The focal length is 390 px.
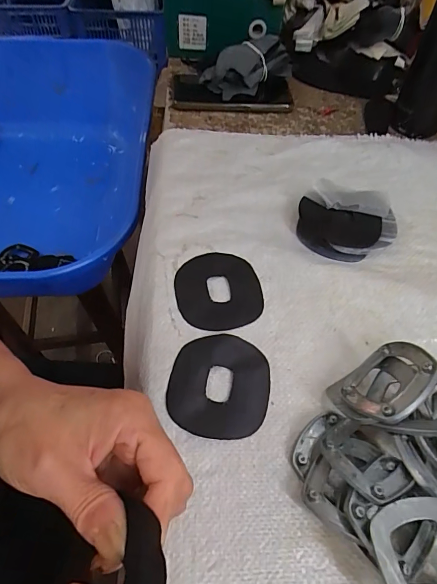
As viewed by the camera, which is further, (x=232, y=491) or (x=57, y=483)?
(x=232, y=491)

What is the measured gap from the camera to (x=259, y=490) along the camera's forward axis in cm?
26.3

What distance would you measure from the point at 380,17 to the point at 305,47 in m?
0.118

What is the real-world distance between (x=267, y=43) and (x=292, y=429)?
0.533 metres

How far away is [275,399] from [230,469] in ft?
0.201

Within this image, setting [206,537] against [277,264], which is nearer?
[206,537]

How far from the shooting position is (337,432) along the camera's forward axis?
27.7 centimetres

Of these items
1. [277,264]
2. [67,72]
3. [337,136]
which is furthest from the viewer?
[67,72]

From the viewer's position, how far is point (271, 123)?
0.521m

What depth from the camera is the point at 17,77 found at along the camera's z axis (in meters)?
0.822

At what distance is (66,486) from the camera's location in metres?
0.174

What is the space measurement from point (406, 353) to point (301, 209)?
7.62 inches

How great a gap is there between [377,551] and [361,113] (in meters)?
0.541

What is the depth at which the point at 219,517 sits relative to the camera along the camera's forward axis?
25.2 centimetres

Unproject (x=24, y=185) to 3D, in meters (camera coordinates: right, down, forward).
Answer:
(-0.402, -0.220, 0.806)

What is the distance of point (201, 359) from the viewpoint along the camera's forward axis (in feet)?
1.015

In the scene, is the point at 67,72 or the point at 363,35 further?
the point at 67,72

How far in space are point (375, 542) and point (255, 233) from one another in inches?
10.65

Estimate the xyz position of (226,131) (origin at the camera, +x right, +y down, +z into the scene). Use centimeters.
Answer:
(1.1, -20.6, 49.9)

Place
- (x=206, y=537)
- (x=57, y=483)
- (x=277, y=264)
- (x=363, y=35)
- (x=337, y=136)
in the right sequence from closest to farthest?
(x=57, y=483) < (x=206, y=537) < (x=277, y=264) < (x=337, y=136) < (x=363, y=35)

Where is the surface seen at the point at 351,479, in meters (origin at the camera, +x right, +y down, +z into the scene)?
(0.083, 0.117, 0.244)

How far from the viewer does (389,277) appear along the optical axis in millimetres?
369

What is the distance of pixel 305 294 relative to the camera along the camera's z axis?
1.174 feet
